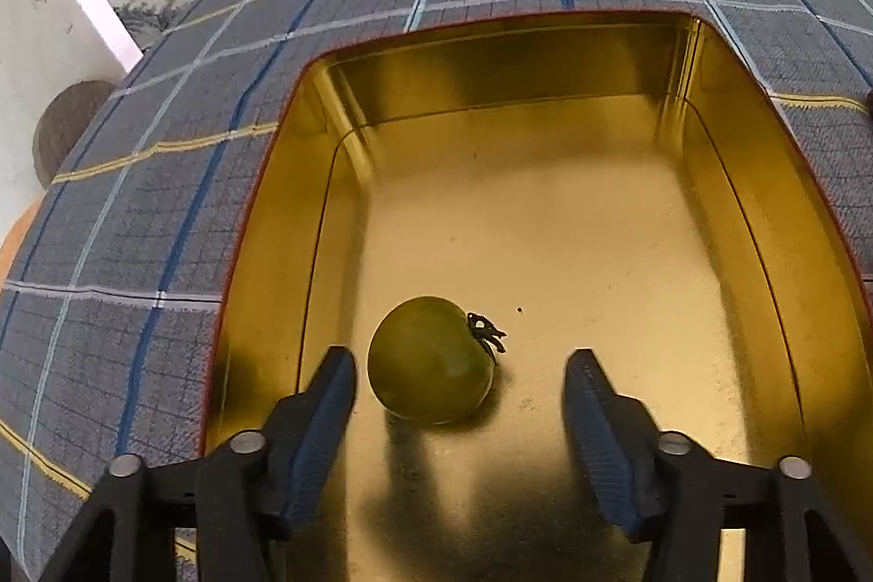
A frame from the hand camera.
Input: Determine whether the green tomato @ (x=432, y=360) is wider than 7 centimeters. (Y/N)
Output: N
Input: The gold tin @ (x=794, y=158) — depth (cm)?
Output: 11 centimeters
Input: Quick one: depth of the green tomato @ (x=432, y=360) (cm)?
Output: 11 centimeters
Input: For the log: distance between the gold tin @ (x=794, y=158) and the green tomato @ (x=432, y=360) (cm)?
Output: 13 centimeters
